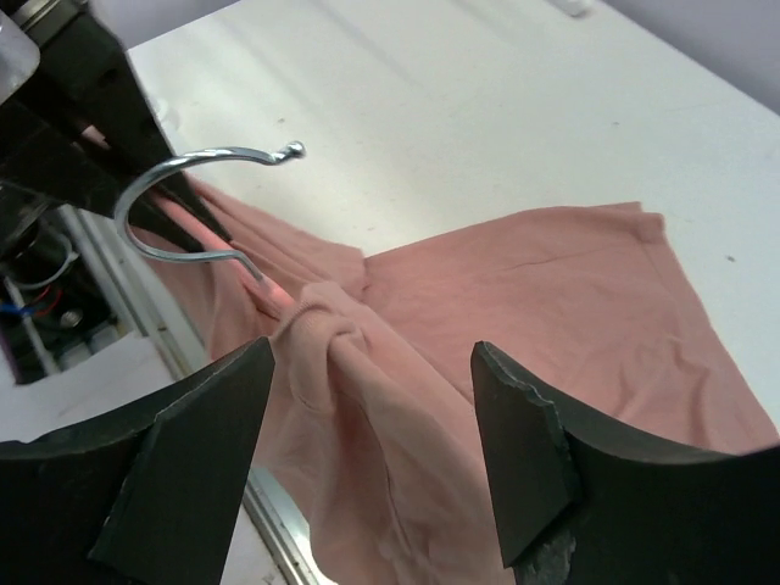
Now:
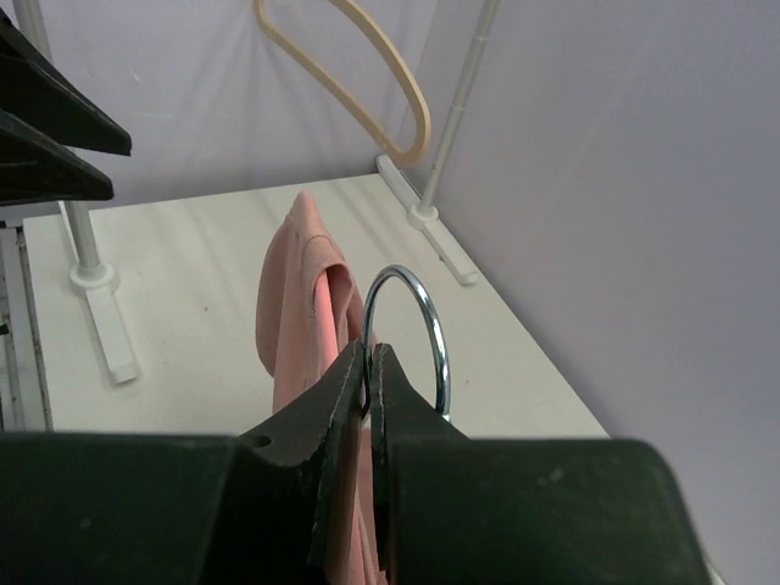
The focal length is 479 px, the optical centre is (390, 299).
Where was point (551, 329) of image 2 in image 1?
[712, 31]
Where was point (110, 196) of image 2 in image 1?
moved
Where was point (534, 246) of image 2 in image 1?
out of view
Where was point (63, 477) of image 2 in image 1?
on the gripper
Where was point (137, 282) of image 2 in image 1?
[196, 112]
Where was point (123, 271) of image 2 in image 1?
[178, 105]
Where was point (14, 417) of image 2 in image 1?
[127, 274]
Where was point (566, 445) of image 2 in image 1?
on the gripper
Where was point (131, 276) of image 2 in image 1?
[188, 108]
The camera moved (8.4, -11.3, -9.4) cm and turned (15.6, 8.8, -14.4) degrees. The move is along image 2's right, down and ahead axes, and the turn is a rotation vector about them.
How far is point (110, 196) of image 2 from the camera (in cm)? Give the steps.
Match in image 1: it moved, so can't triangulate
Depth ~ 27.4 cm
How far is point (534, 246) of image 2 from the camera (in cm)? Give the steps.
Match in image 1: out of view, so can't triangulate
Depth ~ 80.1 cm
